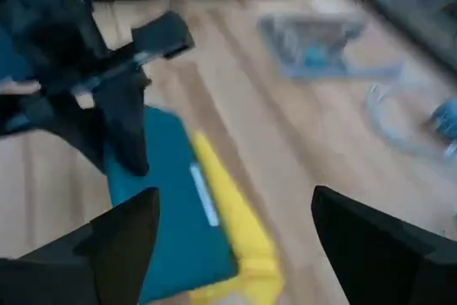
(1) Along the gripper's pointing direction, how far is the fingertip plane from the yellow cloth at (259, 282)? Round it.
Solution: about 9 cm
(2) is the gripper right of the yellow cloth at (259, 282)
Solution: no
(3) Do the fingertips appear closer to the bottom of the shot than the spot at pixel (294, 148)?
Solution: yes
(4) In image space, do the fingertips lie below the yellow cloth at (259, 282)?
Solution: no
